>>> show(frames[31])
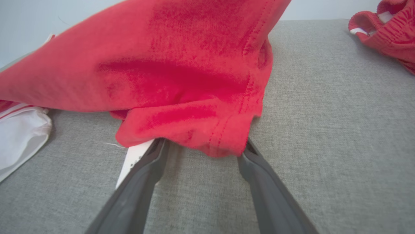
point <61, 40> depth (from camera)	90 mm.
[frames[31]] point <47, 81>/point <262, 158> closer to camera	Point <262, 158>.
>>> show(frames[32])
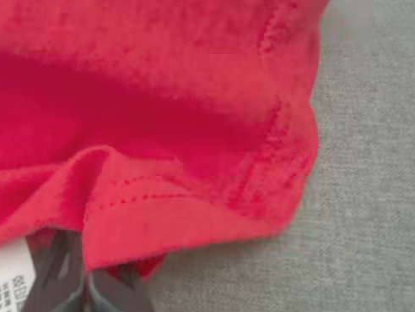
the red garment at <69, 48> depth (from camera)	93 mm.
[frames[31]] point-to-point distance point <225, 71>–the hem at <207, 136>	50 mm.
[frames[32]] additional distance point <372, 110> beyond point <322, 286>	43 mm.
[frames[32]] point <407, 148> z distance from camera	137 mm.
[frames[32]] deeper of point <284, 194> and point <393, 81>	Point <393, 81>.
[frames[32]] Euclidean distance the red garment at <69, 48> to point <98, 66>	8 mm.
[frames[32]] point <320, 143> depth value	137 mm.
